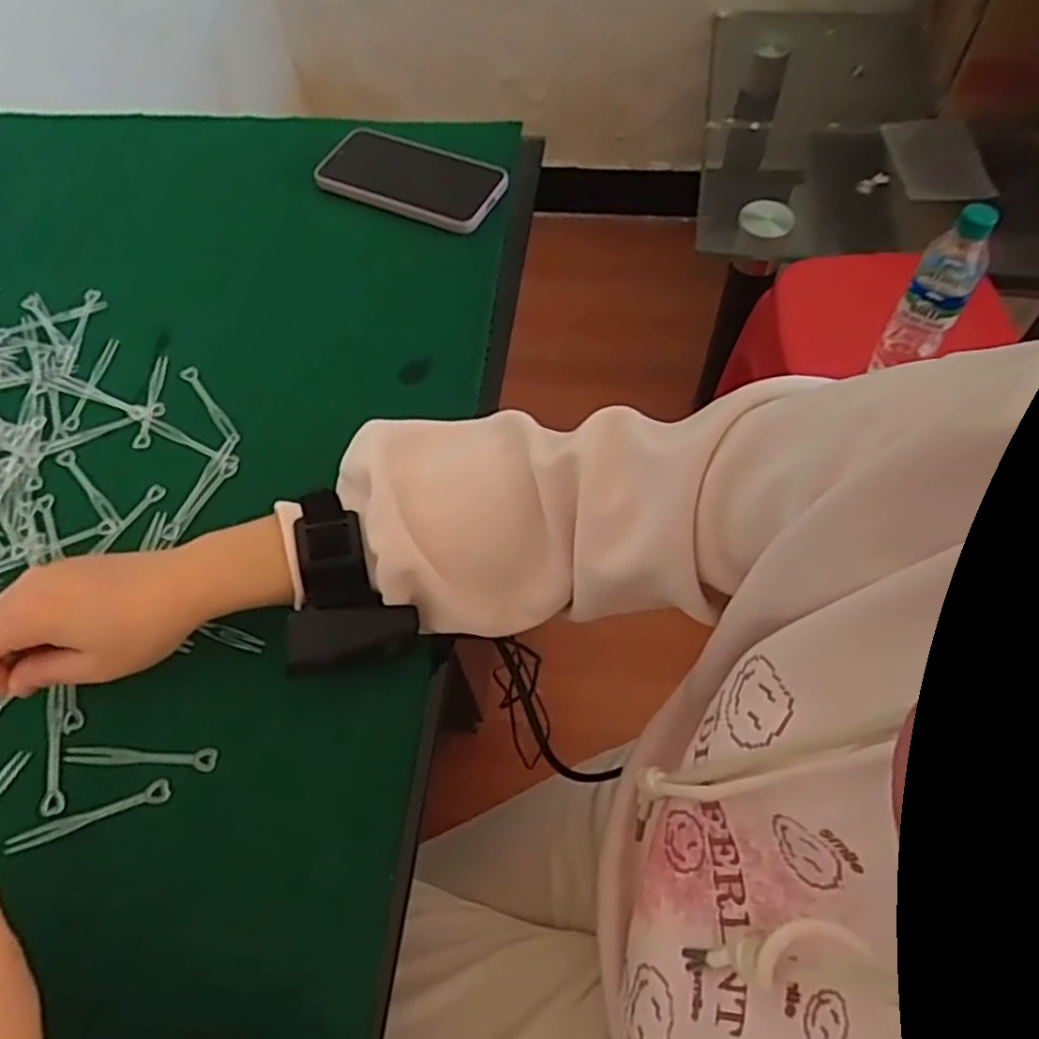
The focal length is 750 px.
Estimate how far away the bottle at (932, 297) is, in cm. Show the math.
Edges: (987, 203), (891, 367)
True span across the line of sight ≈ 20.3 cm
Span in the image = √((987 - 891)² + (367 - 203)²) = 190 px
Depth = focal length · true span / span in the image = 750 · 20.3 / 190 = 80.1 cm
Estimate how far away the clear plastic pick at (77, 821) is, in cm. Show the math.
Edges: (3, 852), (171, 788)
True span across the line of sight ≈ 9.8 cm
Span in the image = √((171 - 3)² + (852 - 788)²) = 180 px
Depth = focal length · true span / span in the image = 750 · 9.8 / 180 = 40.8 cm
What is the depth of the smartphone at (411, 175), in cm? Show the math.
Edges: (329, 152), (495, 206)
True span across the line of sight ≈ 15.1 cm
Span in the image = √((495 - 329)² + (206 - 152)²) = 175 px
Depth = focal length · true span / span in the image = 750 · 15.1 / 175 = 64.7 cm
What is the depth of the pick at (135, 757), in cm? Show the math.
Edges: (63, 758), (218, 761)
True span across the line of sight ≈ 8.8 cm
Span in the image = √((218 - 63)² + (761 - 758)²) = 155 px
Depth = focal length · true span / span in the image = 750 · 8.8 / 155 = 42.6 cm
